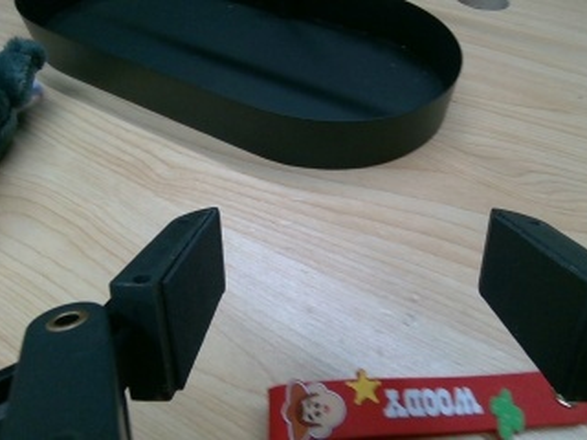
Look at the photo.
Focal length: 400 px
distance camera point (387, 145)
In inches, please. Point (387, 145) is at a depth of 7.7 in.
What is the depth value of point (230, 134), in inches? Along the camera's viewing axis, point (230, 134) is 8.2 in out.
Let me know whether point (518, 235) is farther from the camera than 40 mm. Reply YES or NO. YES
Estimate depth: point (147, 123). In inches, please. In camera coordinates, point (147, 123) has a depth of 8.9 in.
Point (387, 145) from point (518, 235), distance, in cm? Between point (387, 145) and point (518, 235), the distance is 12.1 cm.
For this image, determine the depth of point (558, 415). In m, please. The camera sees point (558, 415) at a depth of 0.119 m.
